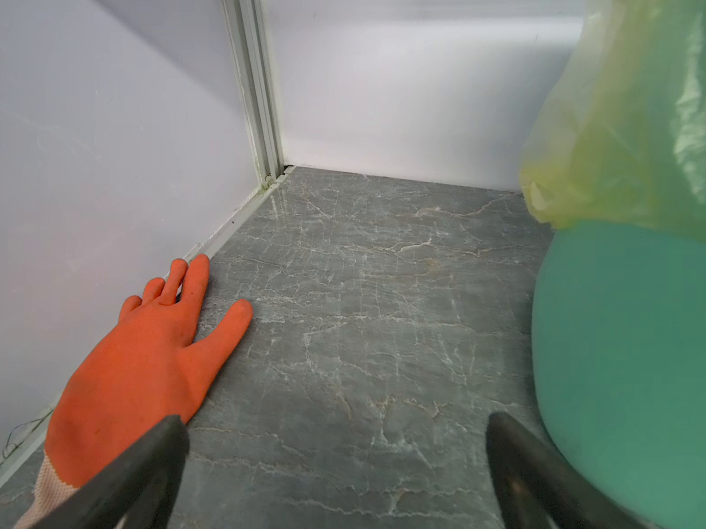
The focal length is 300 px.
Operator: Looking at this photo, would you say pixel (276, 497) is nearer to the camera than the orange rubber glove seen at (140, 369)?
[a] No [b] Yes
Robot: b
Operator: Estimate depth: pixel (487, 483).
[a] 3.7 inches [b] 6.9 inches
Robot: b
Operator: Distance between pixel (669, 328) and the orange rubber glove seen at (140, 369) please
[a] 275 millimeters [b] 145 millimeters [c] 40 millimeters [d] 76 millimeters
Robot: a
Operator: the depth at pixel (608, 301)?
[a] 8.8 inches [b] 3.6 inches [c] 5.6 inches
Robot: c
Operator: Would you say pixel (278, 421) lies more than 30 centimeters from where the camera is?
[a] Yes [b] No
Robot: b
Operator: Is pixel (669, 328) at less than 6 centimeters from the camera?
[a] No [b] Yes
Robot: a
